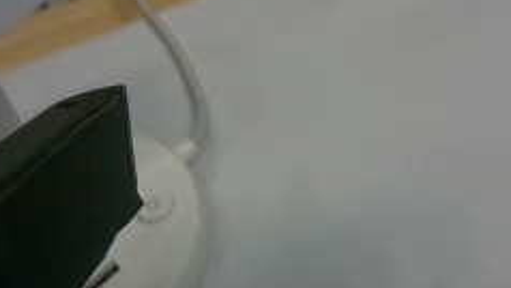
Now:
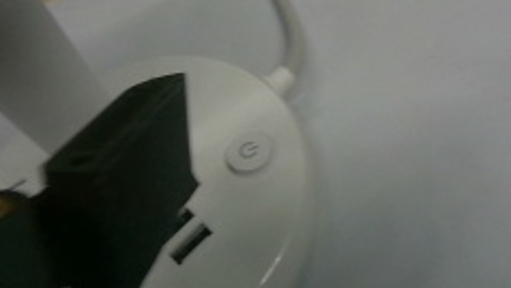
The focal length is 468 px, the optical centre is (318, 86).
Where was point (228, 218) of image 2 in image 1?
[130, 258]
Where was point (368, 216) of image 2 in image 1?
[250, 259]
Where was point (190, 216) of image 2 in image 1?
[100, 259]
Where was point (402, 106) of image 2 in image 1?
[284, 171]
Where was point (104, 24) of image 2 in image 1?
[32, 102]
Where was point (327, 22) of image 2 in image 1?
[229, 103]
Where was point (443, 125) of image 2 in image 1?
[315, 186]
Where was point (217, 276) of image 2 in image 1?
out of view
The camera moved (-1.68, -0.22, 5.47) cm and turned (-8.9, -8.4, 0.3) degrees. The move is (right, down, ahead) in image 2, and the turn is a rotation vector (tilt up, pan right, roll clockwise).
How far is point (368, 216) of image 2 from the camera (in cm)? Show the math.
In image 1: (250, 259)
Lens distortion: small
Without the rotation = (250, 259) rotated by (8.9, 8.4, -0.3) degrees = (321, 179)
Parallax in x = 321 − 368 = -47 px
Pixels from centre = 321 − 318 = 3 px
Depth = (focal length × move right − pixels from centre × move ahead) / parallax = (468 × (-1.68) − 3 × 5.47) / (-47) = (-786.24 − 16.41) / (-47) = -802.65 / (-47) = 17.1 cm
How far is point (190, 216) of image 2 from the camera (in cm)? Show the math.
In image 1: (100, 259)
Lens distortion: small
Without the rotation = (100, 259) rotated by (8.9, 8.4, -0.3) degrees = (187, 174)
Parallax in y = 174 − 216 = -42 px
Pixels from centre = 174 − 86 = 88 px
Depth = (focal length × move down − pixels from centre × move ahead) / parallax = (468 × (-0.22) − 88 × 5.47) / (-42) = (-102.96 − 481.36) / (-42) = -584.32 / (-42) = 13.9 cm
